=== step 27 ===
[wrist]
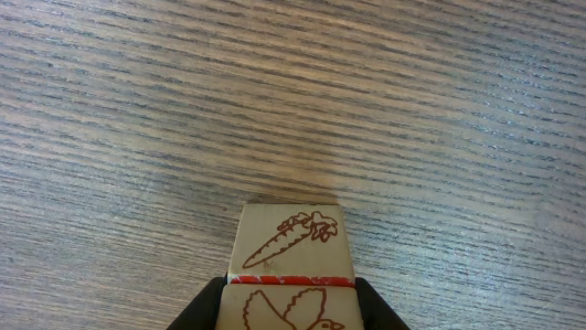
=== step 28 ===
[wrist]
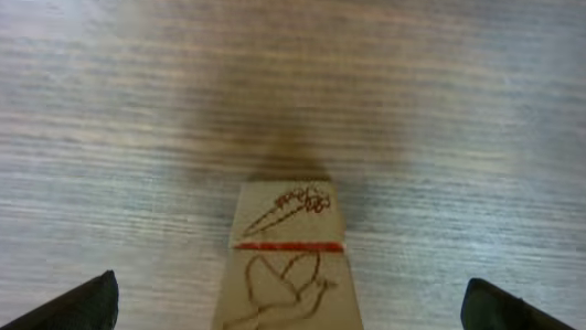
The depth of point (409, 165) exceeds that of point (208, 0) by 2 cm.
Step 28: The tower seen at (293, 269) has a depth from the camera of 8 cm.
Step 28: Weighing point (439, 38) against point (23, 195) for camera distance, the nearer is point (439, 38).
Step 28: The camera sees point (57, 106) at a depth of 10 cm.
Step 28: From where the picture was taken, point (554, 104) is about 10 cm away.
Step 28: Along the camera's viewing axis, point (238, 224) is 10 cm out.
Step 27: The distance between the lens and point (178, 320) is 7 cm.
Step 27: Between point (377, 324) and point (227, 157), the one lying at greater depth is point (227, 157).
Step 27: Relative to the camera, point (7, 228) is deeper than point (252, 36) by 3 cm.
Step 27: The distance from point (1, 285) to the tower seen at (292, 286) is 11 cm.
